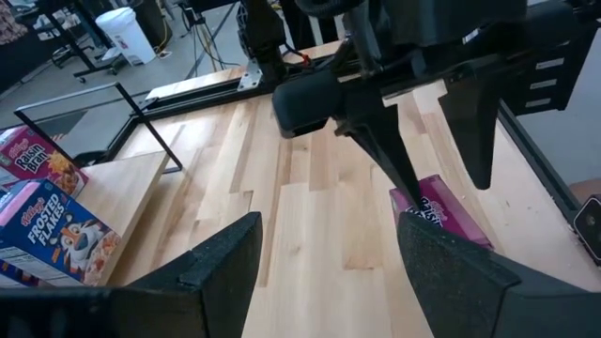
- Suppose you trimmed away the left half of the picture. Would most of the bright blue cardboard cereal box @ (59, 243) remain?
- No.
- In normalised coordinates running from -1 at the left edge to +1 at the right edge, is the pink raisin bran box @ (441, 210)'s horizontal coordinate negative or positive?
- Positive.
